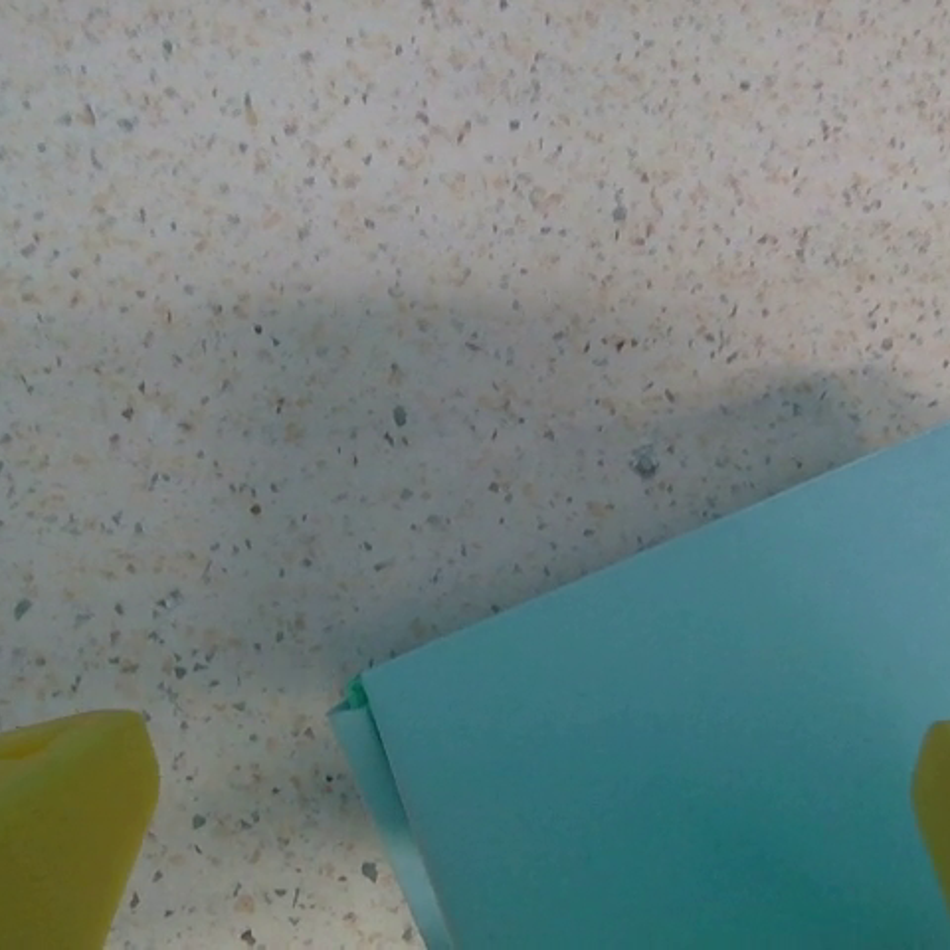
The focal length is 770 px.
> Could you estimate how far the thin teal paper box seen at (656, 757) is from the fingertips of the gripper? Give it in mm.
40 millimeters
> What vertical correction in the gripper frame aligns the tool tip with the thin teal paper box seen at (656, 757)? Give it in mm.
down 25 millimeters
